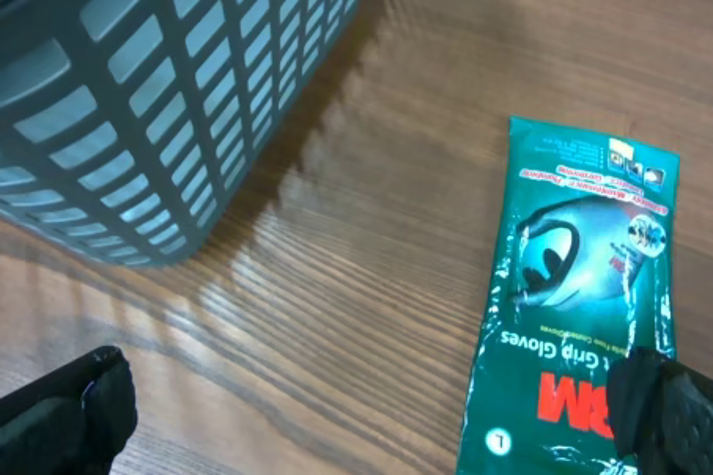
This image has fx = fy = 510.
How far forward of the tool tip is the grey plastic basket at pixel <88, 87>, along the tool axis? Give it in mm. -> 94mm
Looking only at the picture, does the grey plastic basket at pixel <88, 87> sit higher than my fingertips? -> Yes
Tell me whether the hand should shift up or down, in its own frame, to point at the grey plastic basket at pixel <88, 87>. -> Up
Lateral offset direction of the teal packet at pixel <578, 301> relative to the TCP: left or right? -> Right
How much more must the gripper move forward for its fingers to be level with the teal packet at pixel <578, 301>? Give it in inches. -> 8.5in
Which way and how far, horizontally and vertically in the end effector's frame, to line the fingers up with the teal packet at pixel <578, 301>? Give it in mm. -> 139mm to the right and 152mm down
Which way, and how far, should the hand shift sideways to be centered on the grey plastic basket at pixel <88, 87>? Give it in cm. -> 9.5cm to the left
